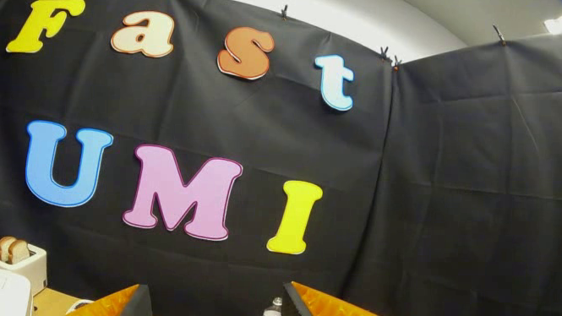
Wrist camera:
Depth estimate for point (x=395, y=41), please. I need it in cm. Roughly 133.3 centimetres from the viewpoint.
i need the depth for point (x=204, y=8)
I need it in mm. It's roughly 910 millimetres from the lens.
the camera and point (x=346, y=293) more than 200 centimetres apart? no
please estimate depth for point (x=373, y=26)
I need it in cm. Somewhere near 129.3 centimetres.
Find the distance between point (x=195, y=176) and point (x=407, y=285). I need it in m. 0.878 metres or so.
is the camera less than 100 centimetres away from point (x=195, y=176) yes
